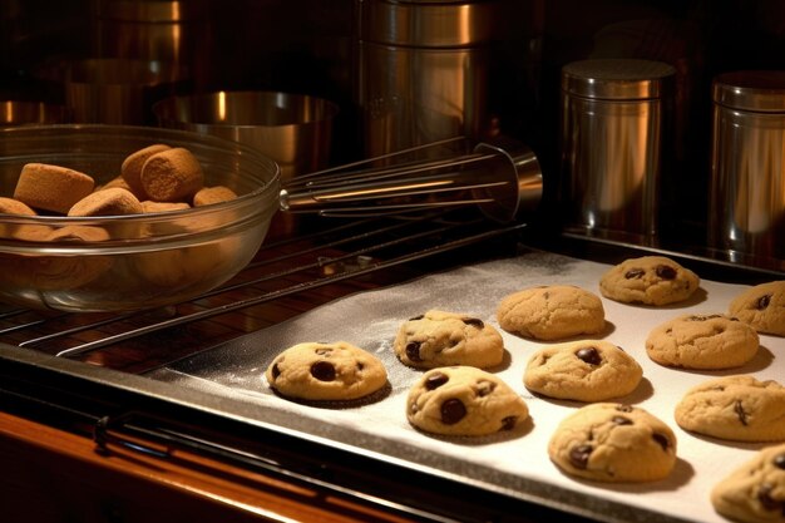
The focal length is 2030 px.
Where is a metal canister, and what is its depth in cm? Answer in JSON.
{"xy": [615, 143], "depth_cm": 157.5}
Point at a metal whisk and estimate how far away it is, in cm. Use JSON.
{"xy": [423, 183], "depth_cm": 157.9}
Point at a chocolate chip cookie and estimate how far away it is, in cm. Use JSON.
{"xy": [613, 444], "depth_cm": 121.9}
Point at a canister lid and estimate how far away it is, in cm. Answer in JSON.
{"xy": [618, 79], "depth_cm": 155.3}
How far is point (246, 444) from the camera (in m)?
1.257
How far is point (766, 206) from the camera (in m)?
1.522
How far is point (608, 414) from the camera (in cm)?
124.9
